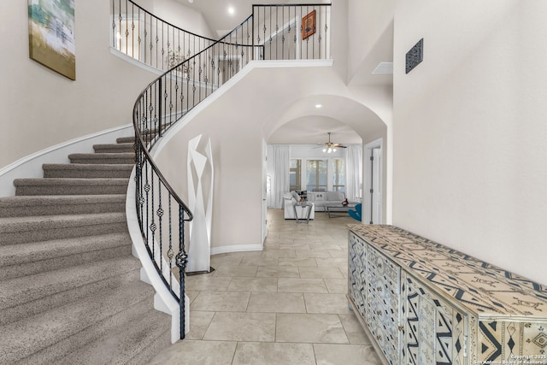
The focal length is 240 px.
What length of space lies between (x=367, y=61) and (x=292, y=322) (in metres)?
3.40

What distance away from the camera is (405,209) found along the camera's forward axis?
2162 millimetres

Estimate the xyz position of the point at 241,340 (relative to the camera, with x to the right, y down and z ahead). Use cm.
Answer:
(-27, 132, 202)

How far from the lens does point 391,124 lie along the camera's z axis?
15.1ft

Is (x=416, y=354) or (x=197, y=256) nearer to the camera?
(x=416, y=354)

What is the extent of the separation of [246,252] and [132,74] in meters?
4.05

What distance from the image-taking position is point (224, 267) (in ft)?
12.1

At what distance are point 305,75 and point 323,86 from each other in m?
0.39

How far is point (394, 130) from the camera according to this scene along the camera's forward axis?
238 centimetres

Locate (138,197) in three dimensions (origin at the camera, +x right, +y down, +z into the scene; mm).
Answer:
(-1332, 152, 2391)

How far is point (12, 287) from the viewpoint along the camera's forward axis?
160 cm

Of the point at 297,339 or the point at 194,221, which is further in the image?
the point at 194,221

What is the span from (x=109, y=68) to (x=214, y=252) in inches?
147

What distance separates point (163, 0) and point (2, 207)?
679 centimetres

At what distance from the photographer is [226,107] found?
14.2 ft

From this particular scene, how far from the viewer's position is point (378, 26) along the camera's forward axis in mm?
2811

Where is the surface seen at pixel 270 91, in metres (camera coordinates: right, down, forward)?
(-0.06, -1.67, 4.45)

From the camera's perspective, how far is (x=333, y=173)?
37.2 feet

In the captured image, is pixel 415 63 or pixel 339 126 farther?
pixel 339 126

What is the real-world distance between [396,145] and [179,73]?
5451 millimetres

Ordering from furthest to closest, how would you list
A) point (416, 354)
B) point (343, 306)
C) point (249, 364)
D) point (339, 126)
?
point (339, 126), point (343, 306), point (249, 364), point (416, 354)

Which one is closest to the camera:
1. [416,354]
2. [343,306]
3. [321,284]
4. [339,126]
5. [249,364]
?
[416,354]

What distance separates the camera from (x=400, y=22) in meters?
2.29
